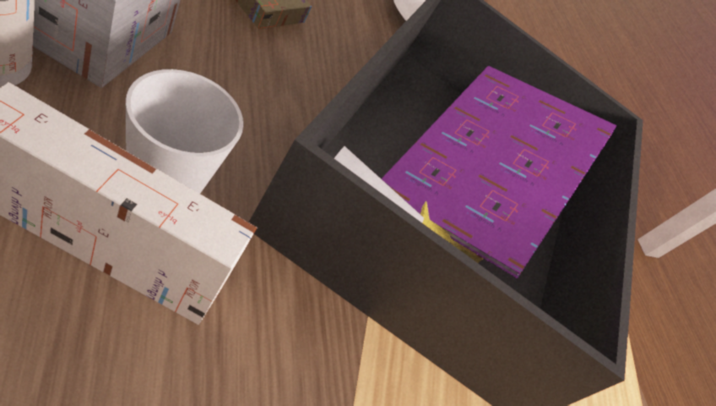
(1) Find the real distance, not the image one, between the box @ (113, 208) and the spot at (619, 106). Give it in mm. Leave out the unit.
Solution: 596
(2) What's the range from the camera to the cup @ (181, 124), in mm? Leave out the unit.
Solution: 465
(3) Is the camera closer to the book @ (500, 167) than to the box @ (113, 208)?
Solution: No
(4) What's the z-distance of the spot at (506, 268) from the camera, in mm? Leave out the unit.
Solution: 514
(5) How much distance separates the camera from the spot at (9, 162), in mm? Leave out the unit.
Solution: 353
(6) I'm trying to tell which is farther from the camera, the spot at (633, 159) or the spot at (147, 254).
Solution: spot at (633, 159)
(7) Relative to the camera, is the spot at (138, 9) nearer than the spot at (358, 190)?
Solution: No
